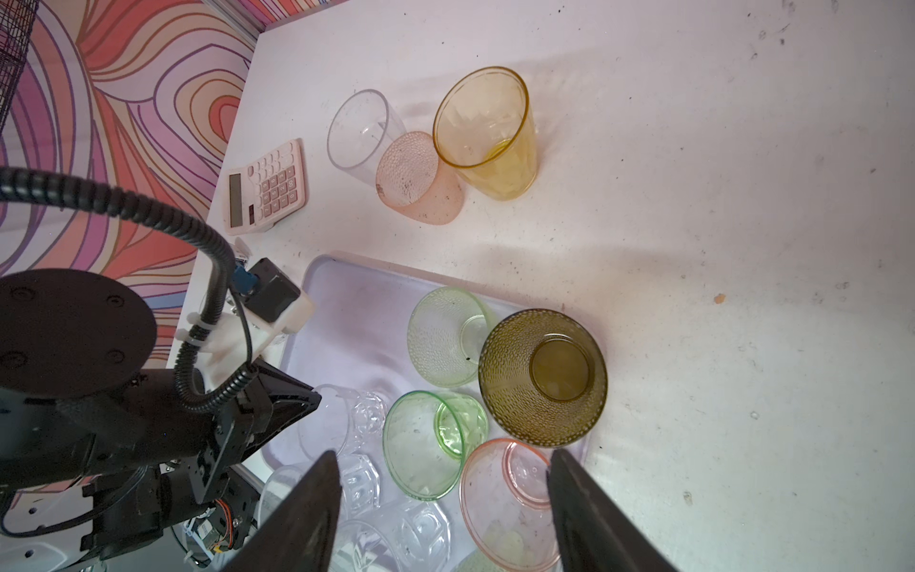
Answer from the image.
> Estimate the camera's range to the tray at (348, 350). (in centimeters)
39.7
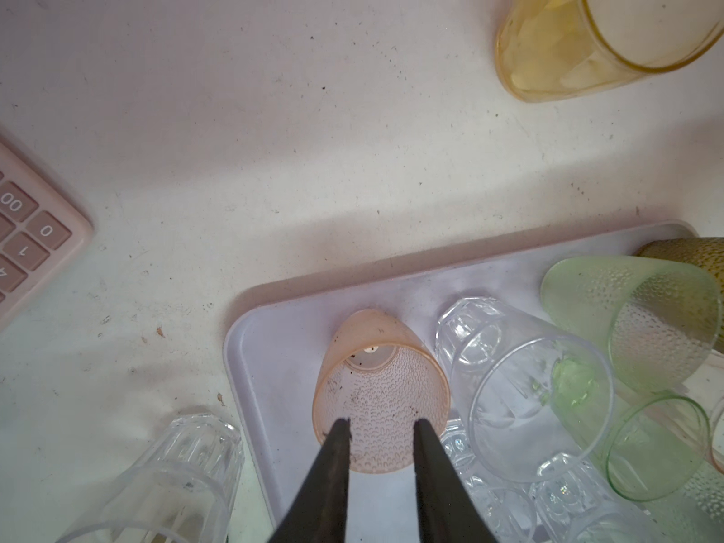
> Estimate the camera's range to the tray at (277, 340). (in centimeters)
22.3
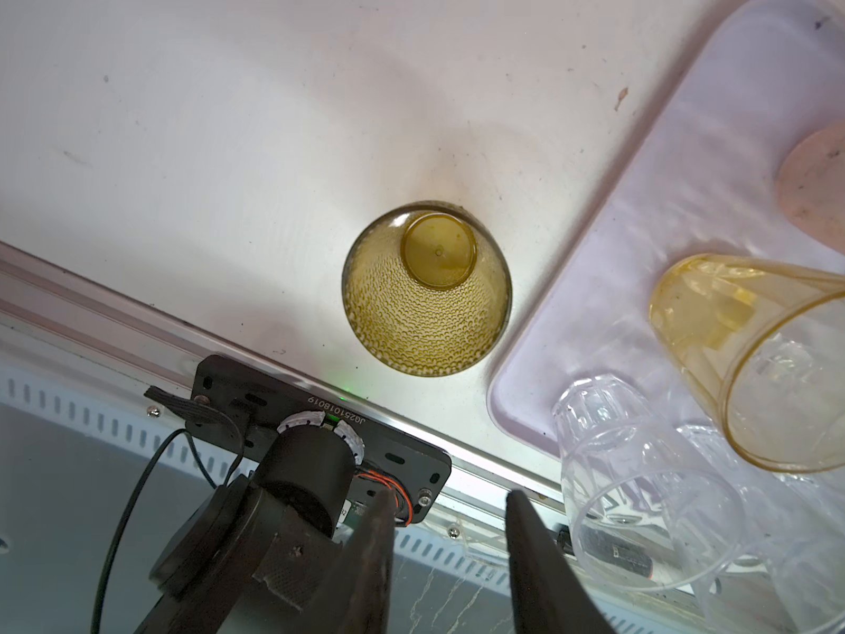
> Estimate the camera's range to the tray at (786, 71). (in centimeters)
17.9
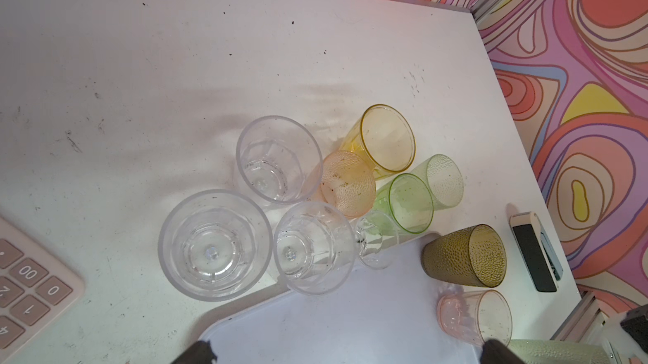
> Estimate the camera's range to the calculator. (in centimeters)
21.4
